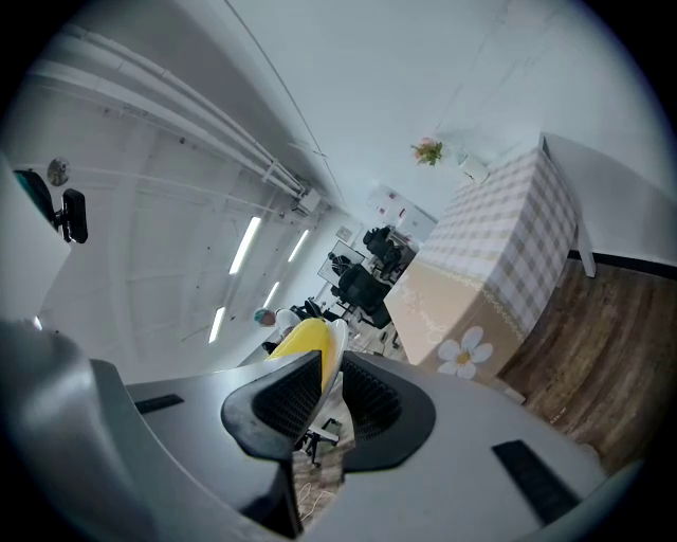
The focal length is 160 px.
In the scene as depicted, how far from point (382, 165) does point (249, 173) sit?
2.484 metres

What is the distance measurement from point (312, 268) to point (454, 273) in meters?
4.818

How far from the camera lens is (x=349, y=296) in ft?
6.777

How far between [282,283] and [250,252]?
69.27 inches

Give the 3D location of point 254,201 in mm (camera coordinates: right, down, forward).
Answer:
(-1702, -1484, 2974)

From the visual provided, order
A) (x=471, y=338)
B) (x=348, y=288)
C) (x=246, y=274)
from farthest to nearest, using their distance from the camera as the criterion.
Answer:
(x=246, y=274) > (x=348, y=288) > (x=471, y=338)

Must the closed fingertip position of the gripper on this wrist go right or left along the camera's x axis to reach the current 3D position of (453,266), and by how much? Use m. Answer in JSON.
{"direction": "right", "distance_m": 0.393}

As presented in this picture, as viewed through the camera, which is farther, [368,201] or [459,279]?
[368,201]

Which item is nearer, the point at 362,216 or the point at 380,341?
the point at 380,341

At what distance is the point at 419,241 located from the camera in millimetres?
1671

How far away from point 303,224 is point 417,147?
4.755 meters

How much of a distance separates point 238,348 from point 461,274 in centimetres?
587.9

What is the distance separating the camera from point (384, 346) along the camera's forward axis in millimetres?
2021

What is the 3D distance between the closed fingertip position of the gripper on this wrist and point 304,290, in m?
5.188

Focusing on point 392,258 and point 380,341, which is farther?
point 392,258

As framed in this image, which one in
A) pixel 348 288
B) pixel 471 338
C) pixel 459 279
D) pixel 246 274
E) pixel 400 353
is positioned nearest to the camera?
pixel 471 338

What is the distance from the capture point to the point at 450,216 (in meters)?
0.673

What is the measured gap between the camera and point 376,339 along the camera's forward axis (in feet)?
7.901

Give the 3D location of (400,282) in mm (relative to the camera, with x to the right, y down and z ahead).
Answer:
(360, 56, 837)

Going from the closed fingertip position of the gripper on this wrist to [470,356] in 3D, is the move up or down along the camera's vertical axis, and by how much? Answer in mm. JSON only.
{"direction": "down", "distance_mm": 166}

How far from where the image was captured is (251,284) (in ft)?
15.094

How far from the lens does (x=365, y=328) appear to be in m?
3.189

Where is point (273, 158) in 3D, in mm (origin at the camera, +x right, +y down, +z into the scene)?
(-833, -1538, 1792)

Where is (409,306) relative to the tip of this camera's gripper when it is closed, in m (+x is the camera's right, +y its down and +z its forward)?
(0.300, 0.083, 0.474)

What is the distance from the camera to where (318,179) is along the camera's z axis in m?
3.090

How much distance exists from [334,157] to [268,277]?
15.033 ft

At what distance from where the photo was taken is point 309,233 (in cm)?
509.4
